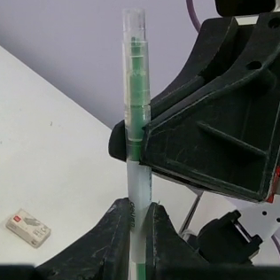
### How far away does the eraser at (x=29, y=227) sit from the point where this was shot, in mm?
approximately 480mm

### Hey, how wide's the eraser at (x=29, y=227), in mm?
approximately 32mm

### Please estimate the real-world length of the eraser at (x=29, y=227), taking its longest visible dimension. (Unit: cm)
approximately 5.6cm

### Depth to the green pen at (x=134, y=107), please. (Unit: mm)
approximately 131mm

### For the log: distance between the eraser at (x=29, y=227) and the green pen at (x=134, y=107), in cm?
approximately 39.8cm

